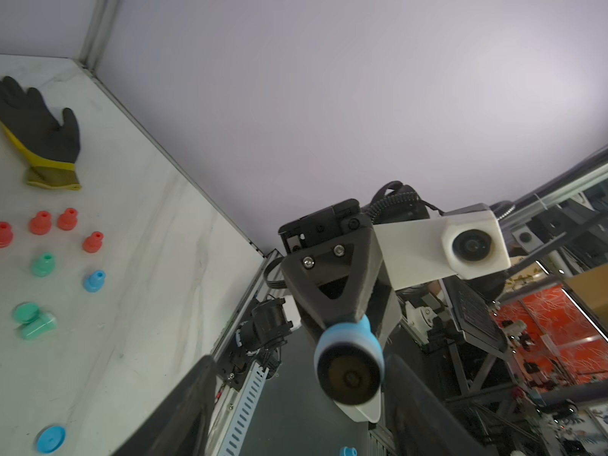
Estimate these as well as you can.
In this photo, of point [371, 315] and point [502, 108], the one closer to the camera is point [371, 315].
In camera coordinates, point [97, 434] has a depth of 35.9 cm.
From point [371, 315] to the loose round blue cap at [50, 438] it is 44.9 cm.
